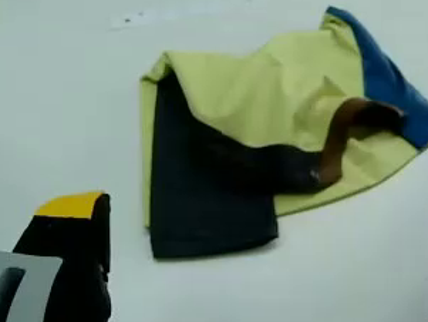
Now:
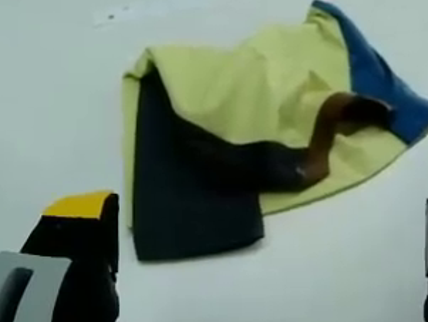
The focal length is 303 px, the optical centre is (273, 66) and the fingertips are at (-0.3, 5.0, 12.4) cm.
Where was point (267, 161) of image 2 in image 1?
[282, 164]
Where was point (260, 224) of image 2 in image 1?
[275, 225]
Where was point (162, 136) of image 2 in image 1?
[179, 138]
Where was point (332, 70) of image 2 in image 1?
[345, 76]
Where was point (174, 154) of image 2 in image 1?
[190, 156]
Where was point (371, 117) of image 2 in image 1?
[384, 123]
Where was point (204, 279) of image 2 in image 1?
[218, 277]
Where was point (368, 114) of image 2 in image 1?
[381, 120]
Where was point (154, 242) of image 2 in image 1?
[169, 241]
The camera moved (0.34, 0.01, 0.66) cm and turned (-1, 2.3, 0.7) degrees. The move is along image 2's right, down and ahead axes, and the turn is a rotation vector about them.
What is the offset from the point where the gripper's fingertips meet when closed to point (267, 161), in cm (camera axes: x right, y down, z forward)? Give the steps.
Same point in image 1: (282, 164)
Lens distortion: small
With the camera's turn undone = (282, 164) rotated by (1, -2.3, -0.7) degrees = (271, 158)
Shift in x = 271 - 267 = 4 px, too small to triangulate
Depth ≈ 21.1 cm
Right of the camera ≈ -0.4 cm
Down from the camera ≈ 6.8 cm
Offset = (right, down, depth) - fingertips = (-0.4, 6.8, 21.1) - (-0.3, 5.0, 12.4) = (-0.1, 1.8, 8.7) cm
Would the fingertips close on that exact spot? no
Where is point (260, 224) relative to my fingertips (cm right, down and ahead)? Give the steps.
Same point in image 1: (275, 225)
Lens distortion: too large to triangulate
Depth ≈ 18.2 cm
Right of the camera ≈ -0.8 cm
Down from the camera ≈ 10.5 cm
Offset = (right, down, depth) - fingertips = (-0.8, 10.5, 18.2) - (-0.3, 5.0, 12.4) = (-0.5, 5.5, 5.8) cm
Would the fingertips close on that exact spot? no
